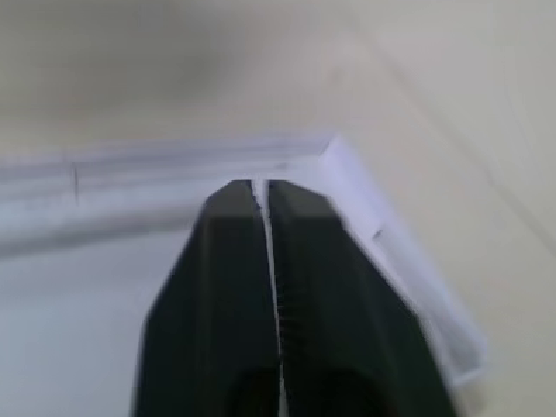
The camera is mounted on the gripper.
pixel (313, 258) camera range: 7.2 cm
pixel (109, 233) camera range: 16.1 cm
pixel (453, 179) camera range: 24.2 cm
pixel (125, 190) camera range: 17.1 cm
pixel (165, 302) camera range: 6.9 cm
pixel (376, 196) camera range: 21.0 cm
